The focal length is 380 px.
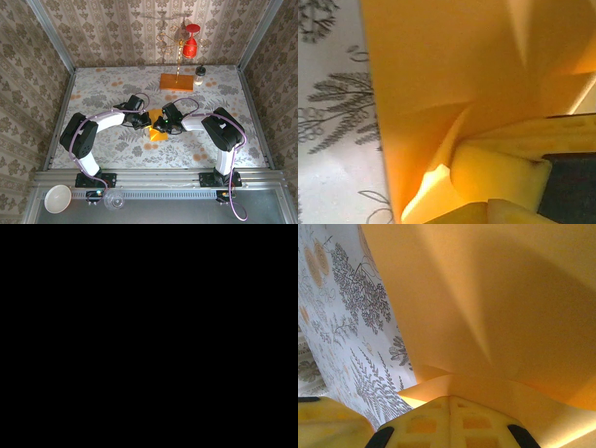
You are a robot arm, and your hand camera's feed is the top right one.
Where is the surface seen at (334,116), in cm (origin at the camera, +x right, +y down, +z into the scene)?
(-3.0, 0.1, 10.5)

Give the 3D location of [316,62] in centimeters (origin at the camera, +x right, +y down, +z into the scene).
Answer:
(-3.2, -1.2, 9.7)

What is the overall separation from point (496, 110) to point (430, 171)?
31mm

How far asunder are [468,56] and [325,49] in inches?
1.68

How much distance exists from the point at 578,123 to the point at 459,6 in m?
0.058

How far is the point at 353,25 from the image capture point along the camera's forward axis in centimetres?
9.8

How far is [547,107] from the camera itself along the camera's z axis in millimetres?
143

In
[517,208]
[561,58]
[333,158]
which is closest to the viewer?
[517,208]

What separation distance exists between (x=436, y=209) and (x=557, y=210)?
49 millimetres

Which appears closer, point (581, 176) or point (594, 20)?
point (581, 176)

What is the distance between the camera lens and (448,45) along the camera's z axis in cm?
11.3

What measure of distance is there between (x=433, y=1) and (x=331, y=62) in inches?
1.26

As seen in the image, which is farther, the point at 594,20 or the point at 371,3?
the point at 594,20

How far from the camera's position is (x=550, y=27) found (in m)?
0.131

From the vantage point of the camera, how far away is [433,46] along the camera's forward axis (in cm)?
11.1

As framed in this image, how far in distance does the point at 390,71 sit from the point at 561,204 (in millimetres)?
58

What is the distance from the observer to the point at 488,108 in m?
0.130

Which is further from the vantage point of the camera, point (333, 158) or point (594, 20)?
point (594, 20)

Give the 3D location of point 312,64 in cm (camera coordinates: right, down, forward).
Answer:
(-3.3, -1.2, 9.7)

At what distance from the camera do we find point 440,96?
118 mm

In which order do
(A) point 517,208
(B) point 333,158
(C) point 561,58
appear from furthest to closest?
(C) point 561,58 → (B) point 333,158 → (A) point 517,208

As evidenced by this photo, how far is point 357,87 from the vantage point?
4.13 inches

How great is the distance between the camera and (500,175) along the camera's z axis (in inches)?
4.29
